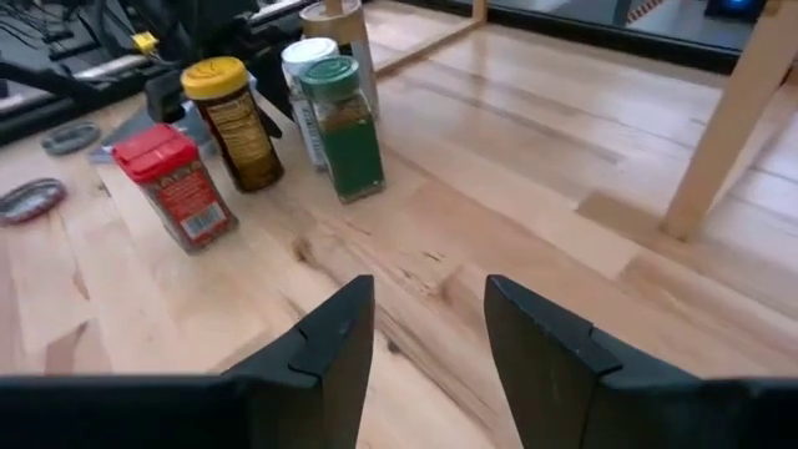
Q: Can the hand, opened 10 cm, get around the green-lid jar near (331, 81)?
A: Yes.
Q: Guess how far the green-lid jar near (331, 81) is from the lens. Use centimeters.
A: 27.5 cm.
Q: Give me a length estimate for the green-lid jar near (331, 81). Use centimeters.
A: 10.9 cm.
